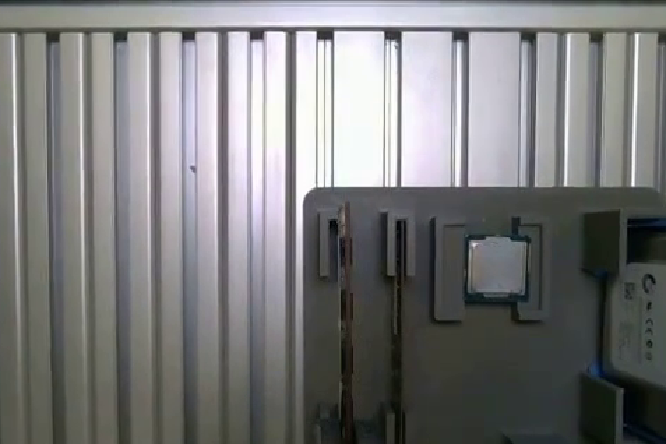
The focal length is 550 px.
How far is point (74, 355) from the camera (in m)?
0.326
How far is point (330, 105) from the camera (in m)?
0.321
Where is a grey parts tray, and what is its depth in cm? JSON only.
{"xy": [490, 370], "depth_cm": 31.8}
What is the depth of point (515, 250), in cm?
30.3
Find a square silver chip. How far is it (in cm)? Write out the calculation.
Location: (496, 259)
Opposite edges: (497, 236), (497, 299)
Apparent size = 299 - 236 = 63 px
Real size ≈ 3.5 cm
Depth = focal length * real size / apparent size = 550 * 3.5 / 63 = 30.6 cm
